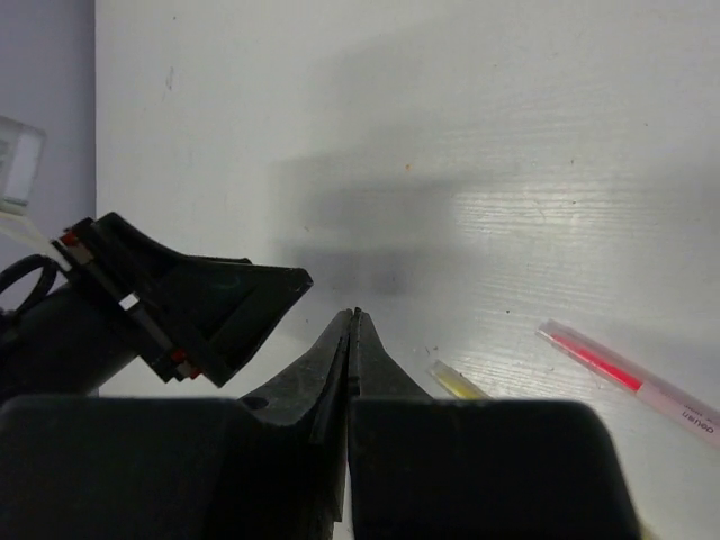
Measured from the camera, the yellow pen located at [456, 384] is 27.4 cm away.
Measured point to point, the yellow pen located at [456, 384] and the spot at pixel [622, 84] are 18.5 cm apart.
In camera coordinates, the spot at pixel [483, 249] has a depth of 26.0 cm.
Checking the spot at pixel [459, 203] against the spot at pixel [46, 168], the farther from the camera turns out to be the spot at pixel [46, 168].
